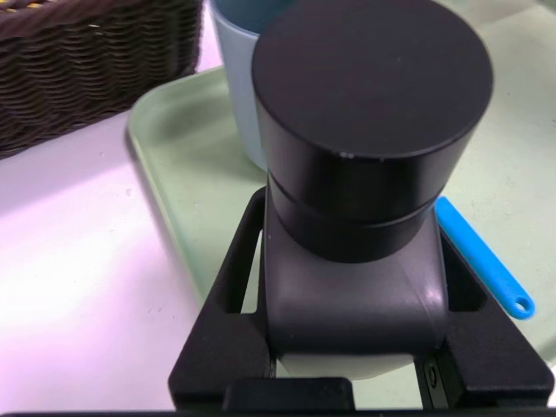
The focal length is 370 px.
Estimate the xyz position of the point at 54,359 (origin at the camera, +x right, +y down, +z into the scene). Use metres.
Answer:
(-0.111, 0.076, 0.193)

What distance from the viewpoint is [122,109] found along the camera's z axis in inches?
10.63

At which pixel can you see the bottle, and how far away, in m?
[365,173], 0.047 m

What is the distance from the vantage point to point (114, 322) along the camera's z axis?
7.89 inches

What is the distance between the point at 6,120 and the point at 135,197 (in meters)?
0.09

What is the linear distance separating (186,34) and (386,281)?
0.22 meters

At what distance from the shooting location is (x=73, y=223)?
0.23 m

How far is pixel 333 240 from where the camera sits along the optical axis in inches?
2.55

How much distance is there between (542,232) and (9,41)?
300 millimetres

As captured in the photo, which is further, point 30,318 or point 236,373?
point 30,318

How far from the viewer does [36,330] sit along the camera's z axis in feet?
0.66

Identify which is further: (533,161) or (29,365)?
(533,161)

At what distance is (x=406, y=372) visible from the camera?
17.9cm

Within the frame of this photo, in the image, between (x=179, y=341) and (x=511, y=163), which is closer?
(x=179, y=341)

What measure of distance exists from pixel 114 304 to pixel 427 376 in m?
0.17

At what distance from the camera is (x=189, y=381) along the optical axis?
0.07m

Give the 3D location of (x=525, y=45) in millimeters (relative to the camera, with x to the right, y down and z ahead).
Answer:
(206, -136, 296)

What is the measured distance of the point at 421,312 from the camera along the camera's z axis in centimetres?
6.9
